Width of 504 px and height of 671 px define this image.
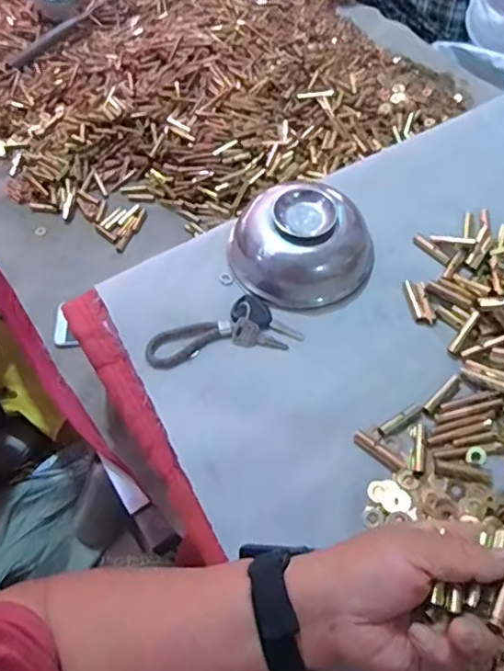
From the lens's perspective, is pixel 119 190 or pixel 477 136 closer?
pixel 477 136

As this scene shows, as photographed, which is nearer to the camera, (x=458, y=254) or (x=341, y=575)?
(x=341, y=575)

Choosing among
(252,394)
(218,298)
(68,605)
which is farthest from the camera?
(218,298)

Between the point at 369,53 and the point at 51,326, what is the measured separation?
77.7cm

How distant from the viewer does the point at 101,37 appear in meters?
1.121

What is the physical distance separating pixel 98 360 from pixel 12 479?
0.700 m

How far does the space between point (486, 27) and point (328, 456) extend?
1.136 m

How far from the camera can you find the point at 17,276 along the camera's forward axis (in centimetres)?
82.1

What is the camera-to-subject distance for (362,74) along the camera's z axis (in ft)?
3.308

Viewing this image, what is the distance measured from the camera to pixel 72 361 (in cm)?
73.7

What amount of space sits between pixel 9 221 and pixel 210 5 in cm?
60.4

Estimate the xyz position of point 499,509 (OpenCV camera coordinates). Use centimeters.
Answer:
(18.5, 13.0, 42.4)

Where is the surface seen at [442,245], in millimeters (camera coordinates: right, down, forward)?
(191, -90, 561)

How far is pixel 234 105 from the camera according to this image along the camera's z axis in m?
0.908

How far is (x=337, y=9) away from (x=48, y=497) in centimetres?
111.5

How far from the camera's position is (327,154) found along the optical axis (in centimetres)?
86.5

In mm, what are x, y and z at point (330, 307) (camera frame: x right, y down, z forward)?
(75, -27, 533)

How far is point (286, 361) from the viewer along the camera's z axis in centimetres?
50.6

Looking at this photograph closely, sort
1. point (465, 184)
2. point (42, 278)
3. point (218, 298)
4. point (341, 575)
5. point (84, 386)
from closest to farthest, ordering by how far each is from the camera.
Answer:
1. point (341, 575)
2. point (218, 298)
3. point (465, 184)
4. point (84, 386)
5. point (42, 278)

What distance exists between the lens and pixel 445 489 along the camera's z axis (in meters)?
0.442

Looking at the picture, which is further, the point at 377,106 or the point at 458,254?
the point at 377,106

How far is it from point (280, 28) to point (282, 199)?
733mm

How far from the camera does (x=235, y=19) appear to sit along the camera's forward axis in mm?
1081
